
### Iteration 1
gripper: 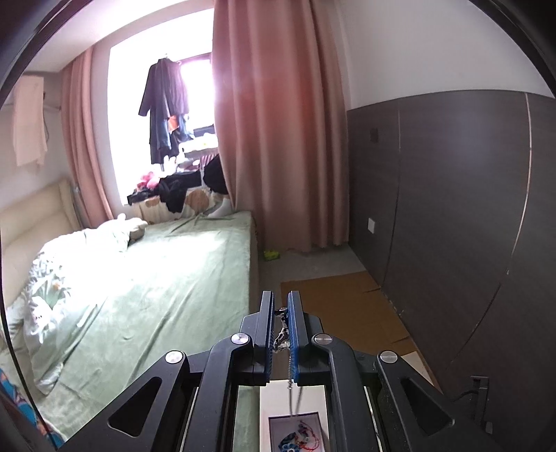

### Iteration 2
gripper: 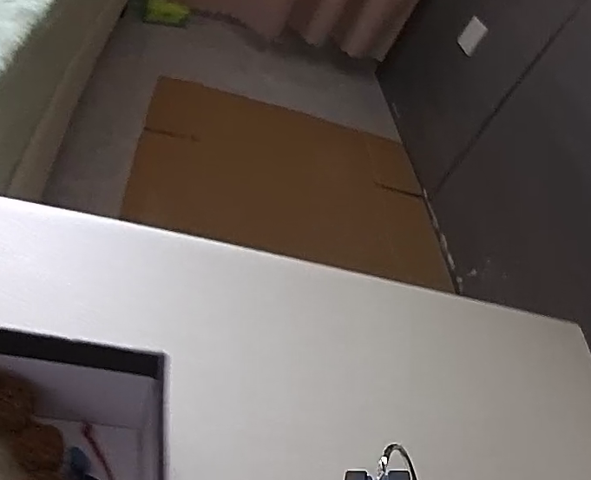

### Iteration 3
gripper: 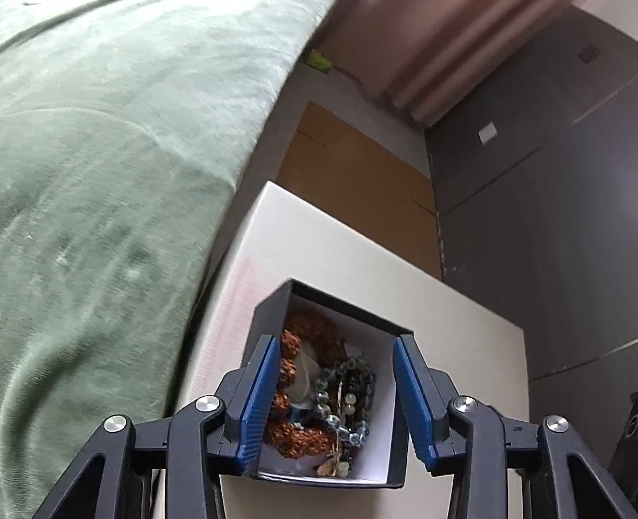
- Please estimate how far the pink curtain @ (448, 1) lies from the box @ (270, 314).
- 146.0 cm
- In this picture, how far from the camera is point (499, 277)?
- 88.2 cm, roughly.
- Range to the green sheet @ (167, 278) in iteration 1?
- About 89.0 cm from the camera.
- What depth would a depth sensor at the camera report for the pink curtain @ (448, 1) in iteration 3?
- Roughly 94.6 cm.
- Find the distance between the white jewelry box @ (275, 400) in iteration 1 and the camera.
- Maybe 40.3 cm.
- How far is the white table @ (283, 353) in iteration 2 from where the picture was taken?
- It's roughly 25.5 cm from the lens.
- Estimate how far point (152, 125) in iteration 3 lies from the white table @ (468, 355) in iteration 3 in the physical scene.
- I'd say 41.0 cm.
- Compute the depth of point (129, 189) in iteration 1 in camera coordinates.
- About 163.3 cm.
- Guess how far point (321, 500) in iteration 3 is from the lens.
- Maybe 18.4 cm.
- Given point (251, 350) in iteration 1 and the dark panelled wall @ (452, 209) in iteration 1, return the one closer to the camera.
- Point (251, 350) in iteration 1 is closer to the camera.
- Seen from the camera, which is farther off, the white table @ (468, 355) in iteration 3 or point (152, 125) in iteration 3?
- The farther one is the white table @ (468, 355) in iteration 3.
